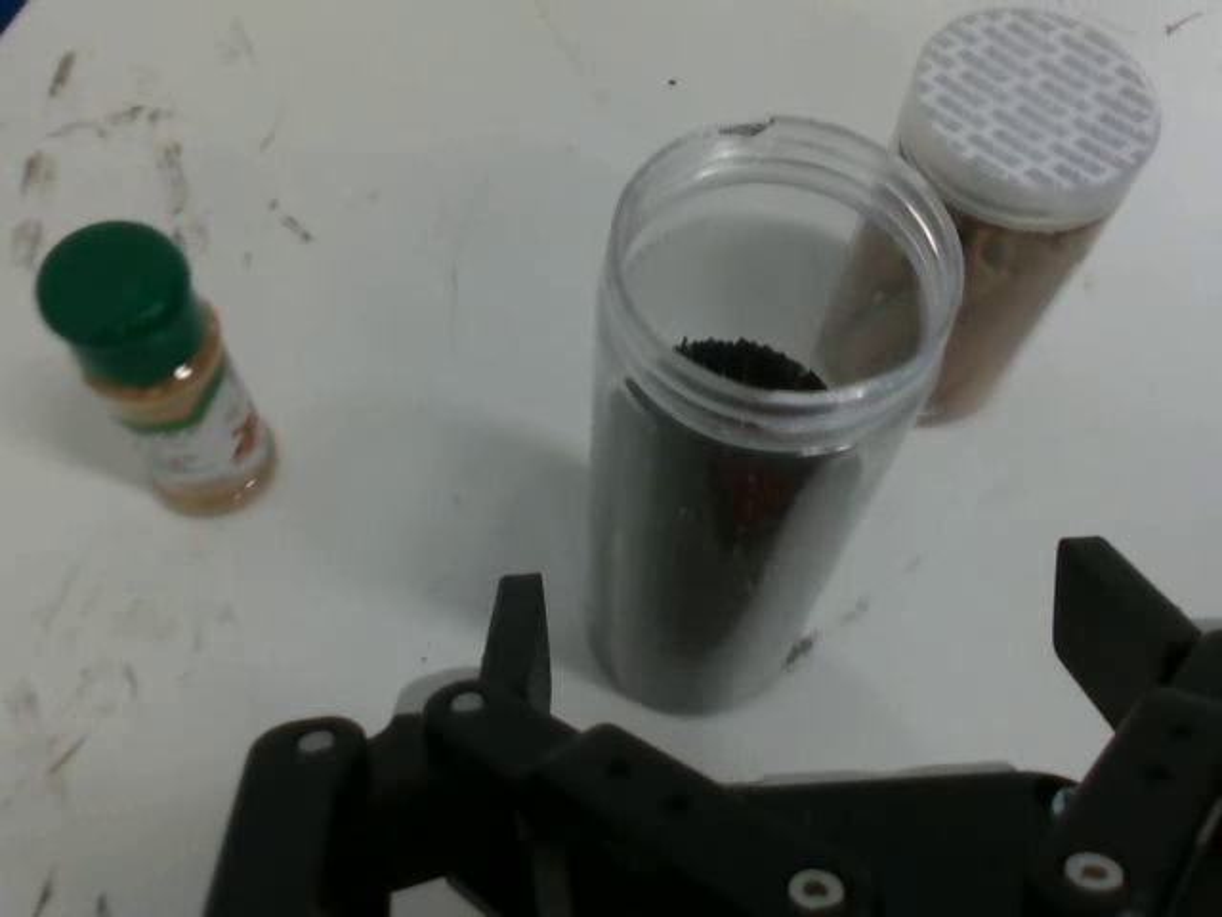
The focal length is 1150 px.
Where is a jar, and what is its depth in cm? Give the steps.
Location: (732, 488)
Opposite edges: (597, 388), (897, 445)
Apparent size = sqrt((897 - 597)^2 + (445 - 388)^2) = 305 px
Physical size ≈ 5.8 cm
Depth = focal length * physical size / apparent size = 1150 * 5.8 / 305 = 21.9 cm
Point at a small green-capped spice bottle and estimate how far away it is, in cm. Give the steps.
Location: (111, 287)
Opposite edges: (107, 402), (219, 328)
Apparent size = sqrt((219 - 107)^2 + (402 - 328)^2) = 134 px
Physical size ≈ 3.3 cm
Depth = focal length * physical size / apparent size = 1150 * 3.3 / 134 = 28.3 cm
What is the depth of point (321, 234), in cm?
41.6
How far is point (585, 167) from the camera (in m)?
0.436
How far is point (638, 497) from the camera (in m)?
0.232
